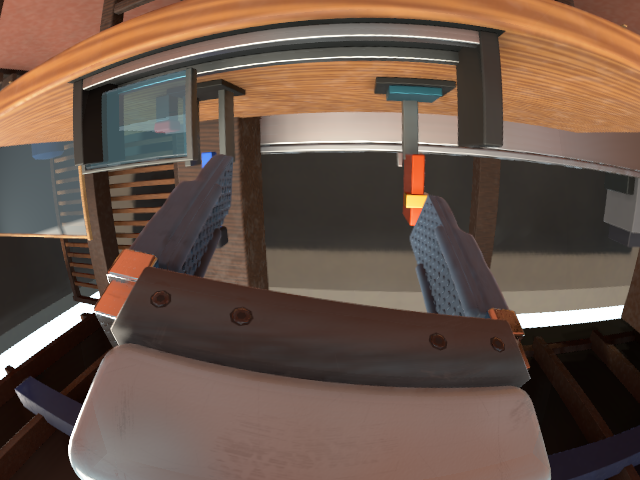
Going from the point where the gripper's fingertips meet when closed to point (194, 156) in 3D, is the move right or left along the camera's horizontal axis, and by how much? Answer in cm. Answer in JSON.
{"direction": "left", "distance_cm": 16.8}

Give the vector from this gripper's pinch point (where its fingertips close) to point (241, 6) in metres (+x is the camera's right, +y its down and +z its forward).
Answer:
(-0.086, -0.224, 0.107)

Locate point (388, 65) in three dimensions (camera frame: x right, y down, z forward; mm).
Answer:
(107, -273, 434)

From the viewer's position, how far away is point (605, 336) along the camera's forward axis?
11.029 feet

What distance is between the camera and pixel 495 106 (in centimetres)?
27.2

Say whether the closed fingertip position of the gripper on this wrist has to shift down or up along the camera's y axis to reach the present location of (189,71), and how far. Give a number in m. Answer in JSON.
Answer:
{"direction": "up", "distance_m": 0.198}

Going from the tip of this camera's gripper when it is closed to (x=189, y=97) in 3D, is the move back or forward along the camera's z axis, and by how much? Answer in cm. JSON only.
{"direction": "forward", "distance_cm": 20.2}

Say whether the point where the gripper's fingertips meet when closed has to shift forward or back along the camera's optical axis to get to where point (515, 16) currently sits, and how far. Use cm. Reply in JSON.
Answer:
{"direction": "forward", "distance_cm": 7.0}

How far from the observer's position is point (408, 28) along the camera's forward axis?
0.870 feet

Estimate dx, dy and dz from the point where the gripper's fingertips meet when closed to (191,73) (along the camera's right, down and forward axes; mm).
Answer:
(-170, -195, 193)

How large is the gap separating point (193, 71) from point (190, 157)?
0.382ft

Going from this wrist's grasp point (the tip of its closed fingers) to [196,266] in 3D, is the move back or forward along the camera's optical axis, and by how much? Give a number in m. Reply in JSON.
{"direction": "back", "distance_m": 0.044}

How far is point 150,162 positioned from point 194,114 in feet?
0.304

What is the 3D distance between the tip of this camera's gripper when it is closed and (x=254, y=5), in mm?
256

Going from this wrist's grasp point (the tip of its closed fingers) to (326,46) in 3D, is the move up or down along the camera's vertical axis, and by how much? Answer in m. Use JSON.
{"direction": "up", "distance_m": 0.229}

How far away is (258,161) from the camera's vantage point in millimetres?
1262

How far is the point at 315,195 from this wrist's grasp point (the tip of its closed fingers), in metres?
4.821

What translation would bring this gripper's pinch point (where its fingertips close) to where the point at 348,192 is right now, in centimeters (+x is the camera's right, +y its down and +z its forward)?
(43.9, -71.7, 468.8)

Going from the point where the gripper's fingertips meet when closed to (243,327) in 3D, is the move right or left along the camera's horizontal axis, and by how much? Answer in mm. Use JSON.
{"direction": "left", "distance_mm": 19}
